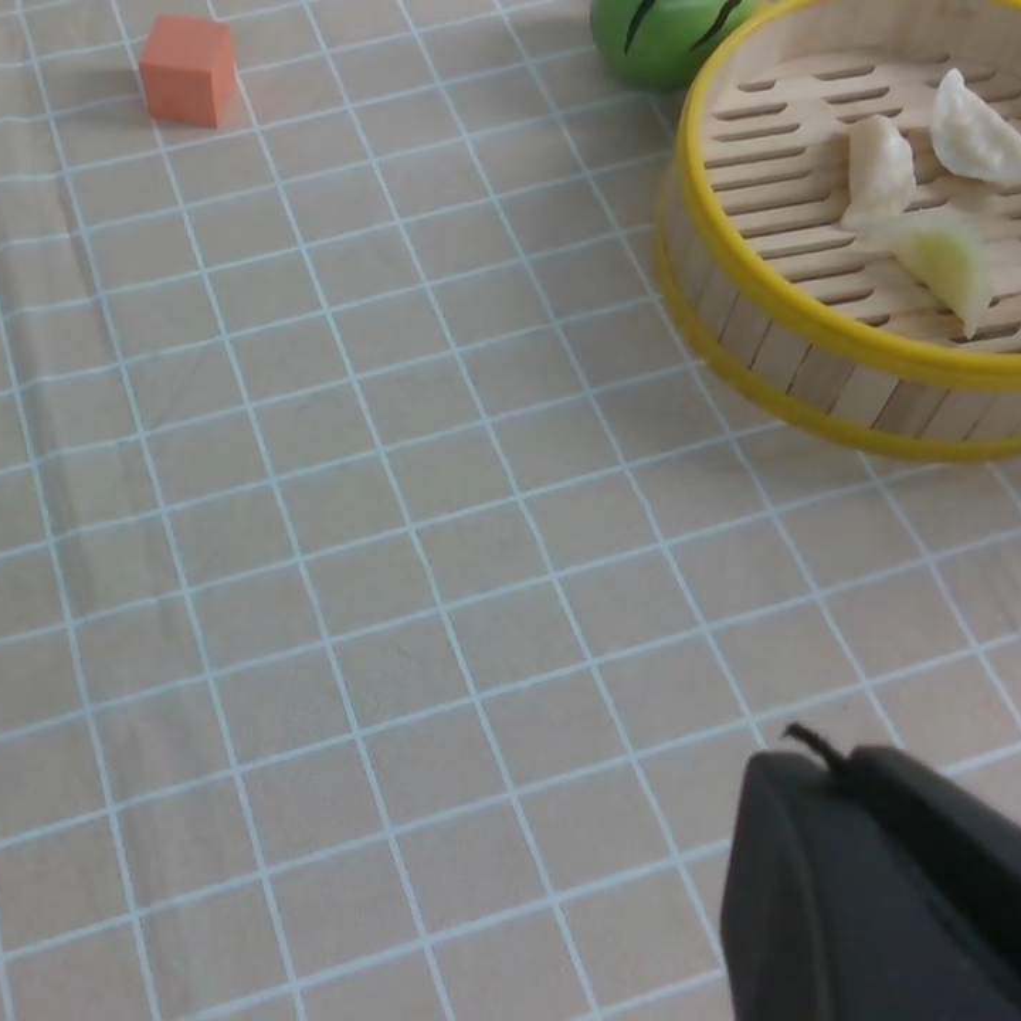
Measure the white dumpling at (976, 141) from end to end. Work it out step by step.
Real span ~ 5.1 cm
Endpoints: (935, 104), (1020, 181)
Apparent span = sqrt((1020 - 935)**2 + (181 - 104)**2) = 115 px
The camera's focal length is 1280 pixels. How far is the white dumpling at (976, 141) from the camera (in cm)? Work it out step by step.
Distance from the camera = focal length * real span / apparent span = 1280 * 5.1 / 115 = 56.8 cm
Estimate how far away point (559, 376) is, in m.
0.58
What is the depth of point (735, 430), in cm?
56.4
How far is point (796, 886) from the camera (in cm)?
9.4
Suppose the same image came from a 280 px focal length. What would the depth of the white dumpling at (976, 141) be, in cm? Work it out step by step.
Distance from the camera = focal length * real span / apparent span = 280 * 5.1 / 115 = 12.4 cm
